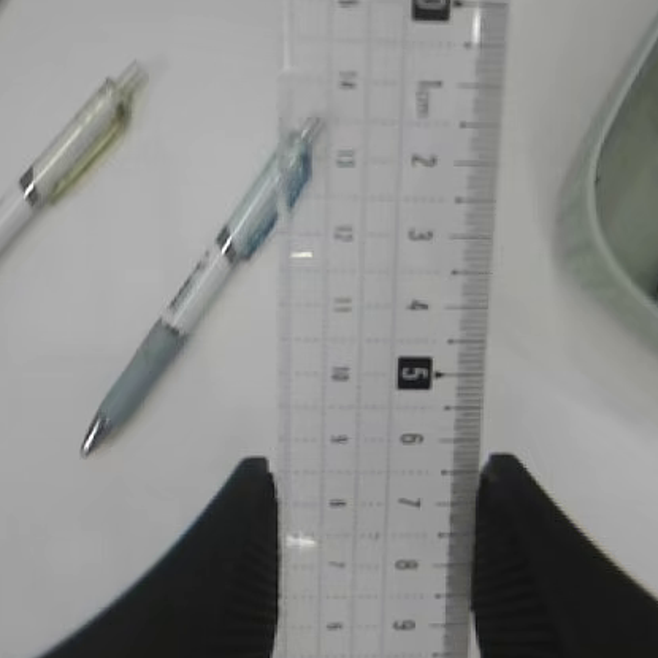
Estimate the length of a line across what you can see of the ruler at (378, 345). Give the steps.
Real size: about 3.1 cm
Opposite edges: (279, 343), (484, 348)
Apparent size = sqrt((484 - 279)^2 + (348 - 343)^2) = 205 px
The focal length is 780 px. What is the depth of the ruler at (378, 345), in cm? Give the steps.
Distance = focal length * real size / apparent size = 780 * 3.1 / 205 = 11.8 cm
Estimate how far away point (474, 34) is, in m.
0.112
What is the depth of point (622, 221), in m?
0.296
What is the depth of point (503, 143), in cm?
29.9
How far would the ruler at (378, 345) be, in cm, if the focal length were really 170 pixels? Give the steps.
Distance = focal length * real size / apparent size = 170 * 3.1 / 205 = 2.6 cm
